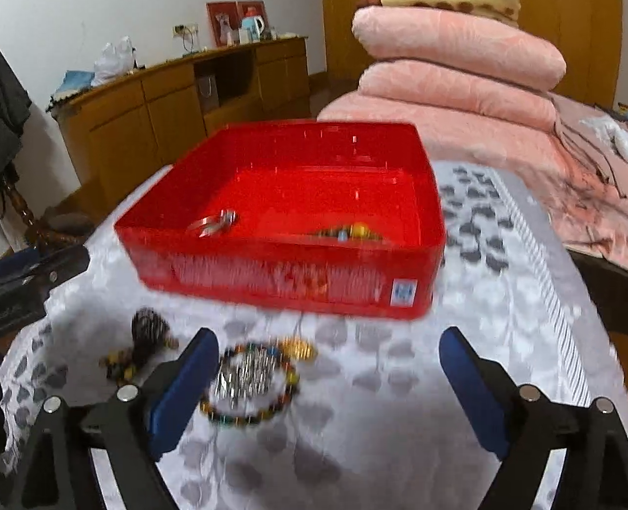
(1) Which is farther away in this picture, pixel (565,376) or pixel (98,110)? Use a full sentence.
Solution: Ranking pixel (565,376) and pixel (98,110) by depth, the farther comes out as pixel (98,110).
(2) Depth to pixel (269,390), please. Use a full sentence.
Solution: Measured from the camera, pixel (269,390) is 17.1 cm away.
(3) Pixel (562,153): less than 40 cm from camera? Write 1 for yes and 0 for no.
Solution: 0
(4) Tell me the distance between the camera and pixel (293,231). Use a full sentence.
Solution: Pixel (293,231) is at a depth of 28.6 cm.
(5) Tell me the distance between the camera and pixel (137,366). Use a full sentence.
Solution: The z-distance from the camera to pixel (137,366) is 17.6 cm.
(6) Find the depth of pixel (104,175). Use a full sentence.
Solution: The estimated depth of pixel (104,175) from the camera is 123.8 cm.
